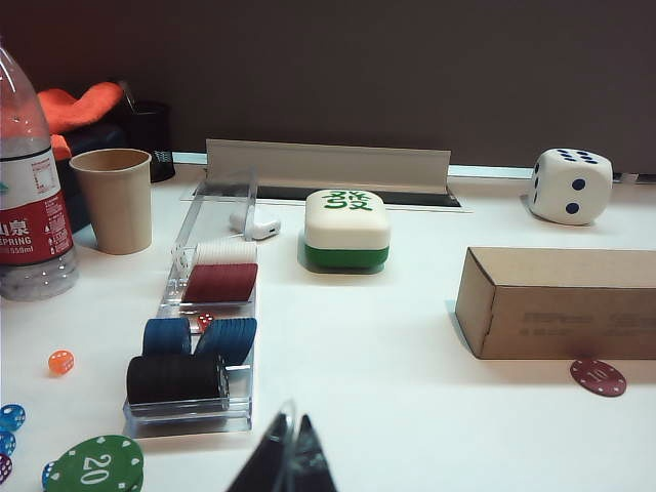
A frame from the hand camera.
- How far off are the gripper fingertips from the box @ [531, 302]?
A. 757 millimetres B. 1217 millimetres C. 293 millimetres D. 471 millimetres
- C. 293 millimetres
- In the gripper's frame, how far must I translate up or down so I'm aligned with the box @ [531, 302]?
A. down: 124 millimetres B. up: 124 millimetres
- A. down: 124 millimetres
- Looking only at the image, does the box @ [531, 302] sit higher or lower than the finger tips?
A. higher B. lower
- A. higher
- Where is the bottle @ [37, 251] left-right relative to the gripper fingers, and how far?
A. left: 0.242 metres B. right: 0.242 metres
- A. left: 0.242 metres
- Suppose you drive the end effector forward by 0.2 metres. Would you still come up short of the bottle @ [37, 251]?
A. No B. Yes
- B. Yes
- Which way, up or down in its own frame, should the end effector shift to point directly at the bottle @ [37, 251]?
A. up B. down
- B. down
